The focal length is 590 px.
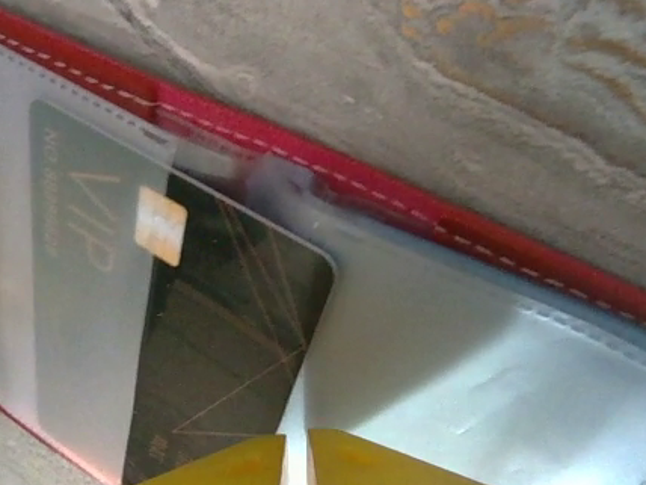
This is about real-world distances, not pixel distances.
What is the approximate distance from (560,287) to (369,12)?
0.138ft

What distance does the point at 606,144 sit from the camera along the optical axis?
0.07 metres

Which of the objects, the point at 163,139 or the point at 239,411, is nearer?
the point at 163,139

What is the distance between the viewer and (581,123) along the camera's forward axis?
0.07 meters

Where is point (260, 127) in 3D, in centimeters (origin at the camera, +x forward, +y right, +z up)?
(8.1, -0.9, 1.6)

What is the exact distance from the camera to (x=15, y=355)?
132 mm

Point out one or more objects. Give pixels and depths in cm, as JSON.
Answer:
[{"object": "red card holder", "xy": [439, 221], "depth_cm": 7.8}, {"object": "black credit card", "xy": [215, 327], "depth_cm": 10.0}]

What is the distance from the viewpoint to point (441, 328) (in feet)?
0.28

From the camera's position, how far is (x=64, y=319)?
117 millimetres

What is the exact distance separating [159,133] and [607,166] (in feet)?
0.20

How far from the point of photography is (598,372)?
7.9 centimetres

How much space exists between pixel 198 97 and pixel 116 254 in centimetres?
3.4

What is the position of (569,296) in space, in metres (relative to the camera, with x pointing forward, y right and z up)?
(0.077, 0.032, -0.007)

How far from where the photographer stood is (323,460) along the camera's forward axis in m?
0.08

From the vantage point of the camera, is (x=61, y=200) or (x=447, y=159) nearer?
(x=447, y=159)

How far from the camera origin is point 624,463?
8.5 cm

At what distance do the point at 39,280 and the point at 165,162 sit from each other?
4.6 centimetres
